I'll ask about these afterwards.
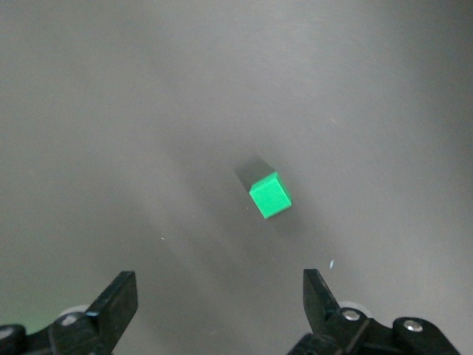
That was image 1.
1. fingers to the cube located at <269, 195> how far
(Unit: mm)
165 mm
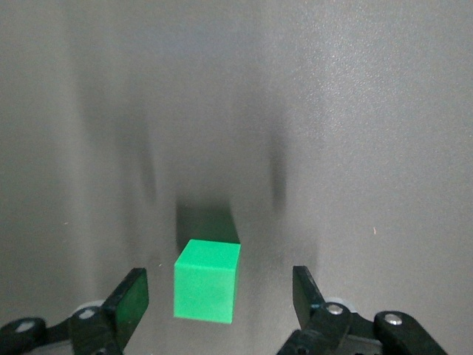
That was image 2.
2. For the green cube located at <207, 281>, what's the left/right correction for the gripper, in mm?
left 8 mm
